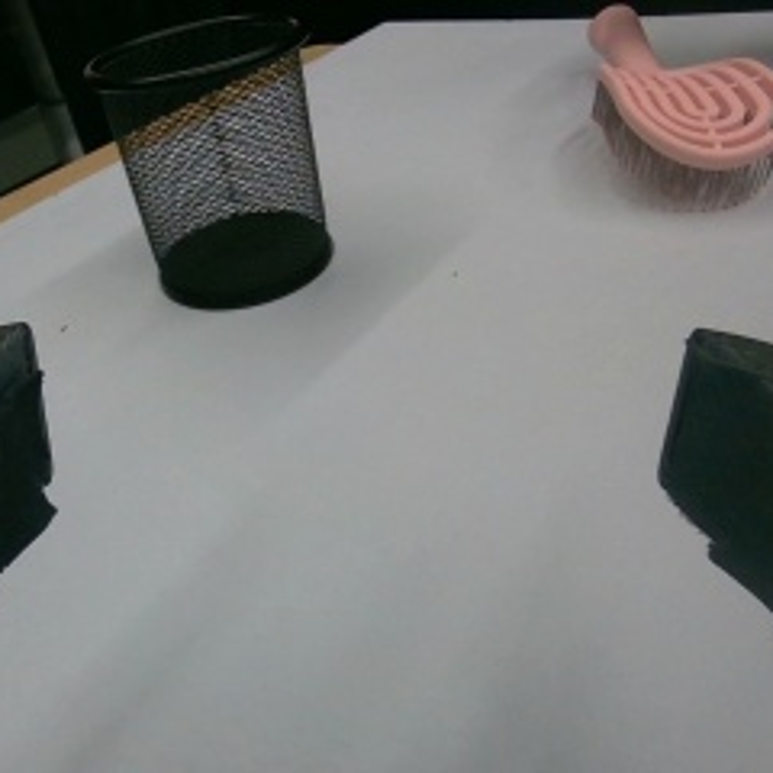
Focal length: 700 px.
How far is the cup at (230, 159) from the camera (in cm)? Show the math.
True span ≈ 7.8 cm
Edge pixels: (132, 195), (311, 130)
Apparent span = sqrt((311 - 132)^2 + (195 - 130)^2) = 190 px
Depth = focal length * true span / apparent span = 700 * 7.8 / 190 = 28.7 cm
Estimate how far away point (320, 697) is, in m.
0.16
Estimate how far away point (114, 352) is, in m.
0.29
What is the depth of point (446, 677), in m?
0.16
